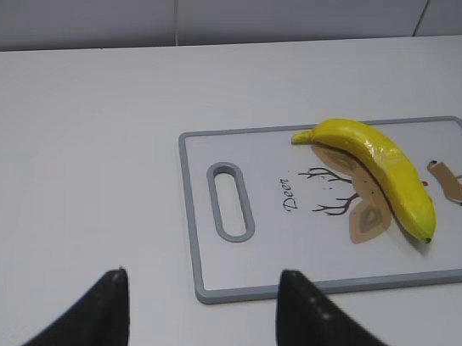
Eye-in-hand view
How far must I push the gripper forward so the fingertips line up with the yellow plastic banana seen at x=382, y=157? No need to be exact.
Estimated 332mm.
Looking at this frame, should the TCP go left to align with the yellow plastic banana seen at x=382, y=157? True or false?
False
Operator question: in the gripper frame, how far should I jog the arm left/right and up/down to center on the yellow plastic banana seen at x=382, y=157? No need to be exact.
You'd move 197mm to the right and 50mm down.
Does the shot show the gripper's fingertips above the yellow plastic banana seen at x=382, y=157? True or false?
False.
